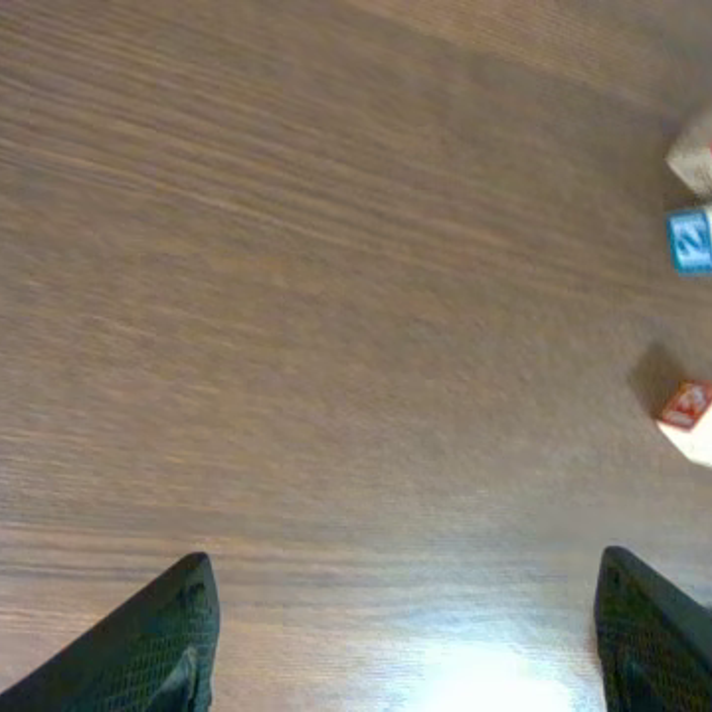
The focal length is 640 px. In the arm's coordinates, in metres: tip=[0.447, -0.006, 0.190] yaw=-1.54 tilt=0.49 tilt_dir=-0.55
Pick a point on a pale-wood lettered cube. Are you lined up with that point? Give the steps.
Pale-wood lettered cube: at (707, 422)
Where the gripper would land: (283, 411)
Error right in the picture ≈ 0.203 m
Error up in the picture ≈ -0.007 m
Picture right, in the arm's axes = (cos(yaw), sin(yaw)) = (cos(-1.54), sin(-1.54)) = (0.031, -1.000)
Picture up, in the arm's axes = (-sin(yaw), cos(yaw)) = (1.000, 0.031)
Move = error right × picture right + error up × picture up = 0.203 × (0.031, -1.000) + (-0.007) × (1.000, 0.031) = (-0.001, -0.203) m
Goal = tip + move = (0.447, -0.006) + (-0.001, -0.203) = (0.446, -0.209) m
Distance to move = √((-0.001)² + (-0.203)²) = 0.203 m
Lined up (within 0.02 m)? 0.203 ≥ 0.02, so no
